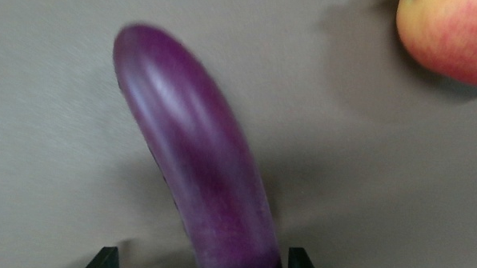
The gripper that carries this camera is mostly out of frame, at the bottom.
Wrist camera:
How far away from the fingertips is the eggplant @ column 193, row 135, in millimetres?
approx 75 mm
